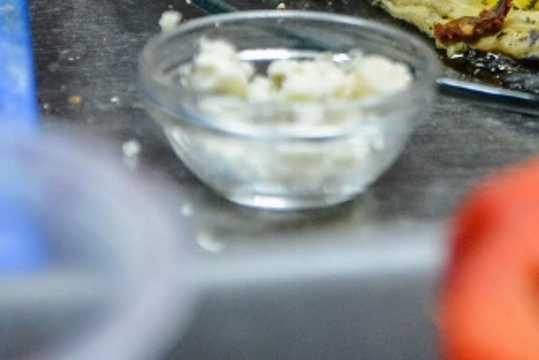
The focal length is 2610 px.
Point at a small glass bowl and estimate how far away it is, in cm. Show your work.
Position in the image: (285, 127)
Edge pixels: (146, 104), (428, 107)
Size in the image = √((428 − 146)² + (107 − 104)²) = 282 px
Real size ≈ 6.9 cm
Distance from the camera = focal length × real size ÷ size in the image = 2610 × 6.9 ÷ 282 = 63.9 cm
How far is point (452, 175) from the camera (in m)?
0.68
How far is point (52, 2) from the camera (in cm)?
78.5
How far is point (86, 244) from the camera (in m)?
0.48
